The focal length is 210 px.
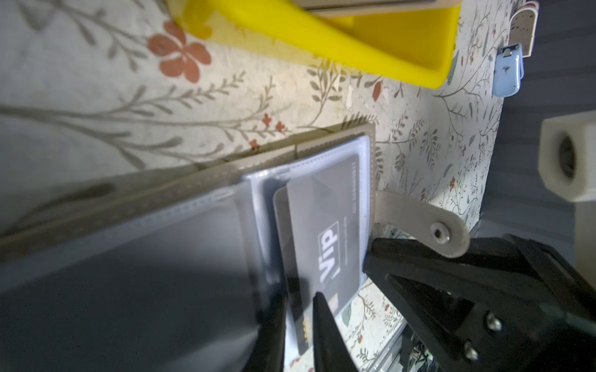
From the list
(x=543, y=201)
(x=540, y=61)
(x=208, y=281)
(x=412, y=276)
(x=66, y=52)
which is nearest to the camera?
(x=66, y=52)

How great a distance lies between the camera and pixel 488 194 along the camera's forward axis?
0.477m

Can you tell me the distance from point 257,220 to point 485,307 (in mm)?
118

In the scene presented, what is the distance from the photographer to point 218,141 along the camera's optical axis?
6.9 centimetres

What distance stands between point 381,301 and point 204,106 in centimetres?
20.1

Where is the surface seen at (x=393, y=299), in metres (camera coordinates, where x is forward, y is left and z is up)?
(0.131, -0.060, -0.066)

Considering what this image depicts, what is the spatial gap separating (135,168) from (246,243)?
1.56 inches

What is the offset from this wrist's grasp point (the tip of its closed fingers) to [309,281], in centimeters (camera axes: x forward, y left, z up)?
(0.3, -0.6, 0.9)

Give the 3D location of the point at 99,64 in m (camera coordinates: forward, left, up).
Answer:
(0.048, 0.046, 0.026)

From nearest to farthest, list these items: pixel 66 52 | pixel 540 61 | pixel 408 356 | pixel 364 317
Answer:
1. pixel 66 52
2. pixel 364 317
3. pixel 408 356
4. pixel 540 61

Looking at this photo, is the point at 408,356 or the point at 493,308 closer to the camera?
the point at 493,308

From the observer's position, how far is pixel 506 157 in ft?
1.454

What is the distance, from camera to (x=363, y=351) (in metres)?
0.183

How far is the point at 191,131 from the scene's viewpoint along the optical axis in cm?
6.3

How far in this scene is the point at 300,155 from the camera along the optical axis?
0.293ft

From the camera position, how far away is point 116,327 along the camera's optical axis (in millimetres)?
54

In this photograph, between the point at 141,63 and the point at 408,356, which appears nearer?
the point at 141,63

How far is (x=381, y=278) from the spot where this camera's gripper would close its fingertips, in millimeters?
66

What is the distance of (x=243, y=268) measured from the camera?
0.076 metres

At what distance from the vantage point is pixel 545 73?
38.3 centimetres

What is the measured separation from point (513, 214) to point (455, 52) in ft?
1.484

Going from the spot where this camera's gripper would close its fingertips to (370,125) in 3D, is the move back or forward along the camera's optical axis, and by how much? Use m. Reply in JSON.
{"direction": "forward", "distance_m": 0.028}

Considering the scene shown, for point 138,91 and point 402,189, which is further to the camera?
point 402,189

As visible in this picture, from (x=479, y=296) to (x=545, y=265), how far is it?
0.143 feet

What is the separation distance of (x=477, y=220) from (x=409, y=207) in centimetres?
48.6

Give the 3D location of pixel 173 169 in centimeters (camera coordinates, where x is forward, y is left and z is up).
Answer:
(6.2, 3.7, 0.5)

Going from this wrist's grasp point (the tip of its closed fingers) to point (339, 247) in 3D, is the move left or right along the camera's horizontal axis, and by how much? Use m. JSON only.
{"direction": "right", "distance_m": 0.023}
